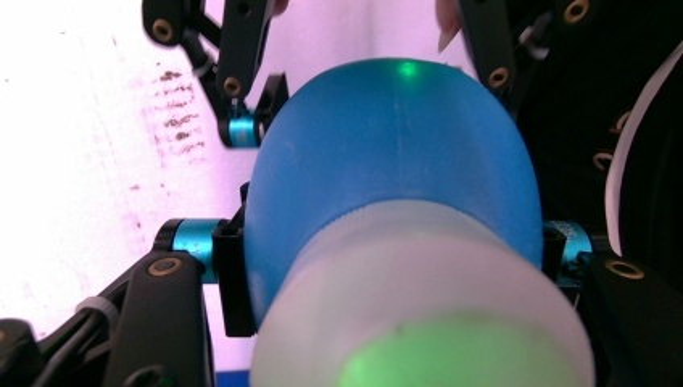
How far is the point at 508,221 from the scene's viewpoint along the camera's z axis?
0.286ft

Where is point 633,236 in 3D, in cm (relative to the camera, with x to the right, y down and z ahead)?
(28.4, 4.1, 33.7)

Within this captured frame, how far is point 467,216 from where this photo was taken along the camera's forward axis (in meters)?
0.081

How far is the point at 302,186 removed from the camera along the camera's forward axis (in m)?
0.089

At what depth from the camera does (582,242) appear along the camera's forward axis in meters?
0.101

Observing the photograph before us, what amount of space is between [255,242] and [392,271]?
0.047 m

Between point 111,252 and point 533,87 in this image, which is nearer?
point 111,252

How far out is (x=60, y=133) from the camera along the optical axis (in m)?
0.274

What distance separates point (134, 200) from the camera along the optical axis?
0.930 feet

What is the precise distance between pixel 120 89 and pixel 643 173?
44.9 cm

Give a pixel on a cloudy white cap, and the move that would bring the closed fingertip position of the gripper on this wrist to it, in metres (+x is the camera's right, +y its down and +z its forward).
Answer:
(419, 315), offset (0.003, 0.012, -0.058)

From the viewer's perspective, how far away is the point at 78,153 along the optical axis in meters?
0.277

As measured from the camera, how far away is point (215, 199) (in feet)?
0.920

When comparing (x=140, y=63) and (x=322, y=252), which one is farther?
(x=140, y=63)

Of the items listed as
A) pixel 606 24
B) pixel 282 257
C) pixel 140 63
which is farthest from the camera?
pixel 606 24

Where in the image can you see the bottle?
[387,168]

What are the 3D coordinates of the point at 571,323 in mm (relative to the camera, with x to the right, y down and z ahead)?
(39, 22, 59)

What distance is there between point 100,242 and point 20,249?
72 millimetres
